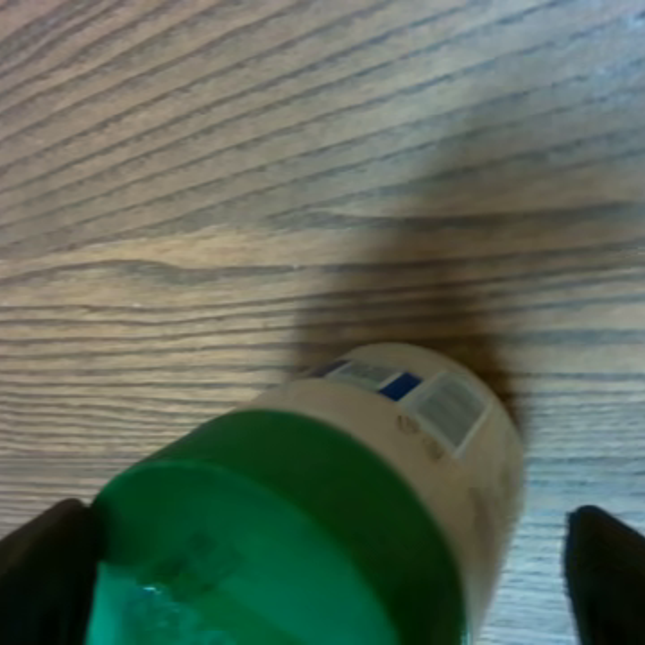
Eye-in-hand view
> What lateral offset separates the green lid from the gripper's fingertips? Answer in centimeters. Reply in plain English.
Around 0.9 centimetres left.
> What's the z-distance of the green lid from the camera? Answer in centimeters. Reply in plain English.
Estimated at 7.8 centimetres.
